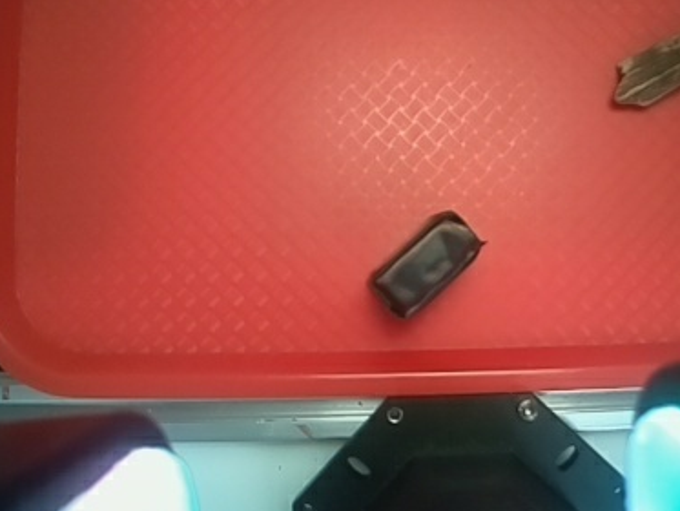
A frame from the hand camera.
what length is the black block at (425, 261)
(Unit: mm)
Roughly 45 mm
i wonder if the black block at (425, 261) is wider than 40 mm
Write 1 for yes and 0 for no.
0
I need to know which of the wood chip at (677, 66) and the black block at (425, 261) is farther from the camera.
The wood chip
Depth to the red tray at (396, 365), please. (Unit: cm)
Roughly 27.3 cm
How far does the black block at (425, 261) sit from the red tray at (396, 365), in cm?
Roughly 6.0 cm
